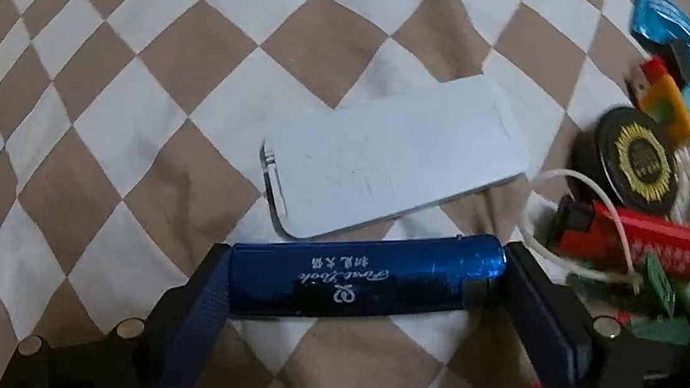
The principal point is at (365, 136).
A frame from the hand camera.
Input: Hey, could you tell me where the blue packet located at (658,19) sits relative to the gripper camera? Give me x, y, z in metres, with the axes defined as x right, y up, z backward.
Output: (0.172, 0.071, -0.169)
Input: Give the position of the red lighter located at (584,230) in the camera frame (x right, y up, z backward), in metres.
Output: (0.073, -0.029, -0.111)
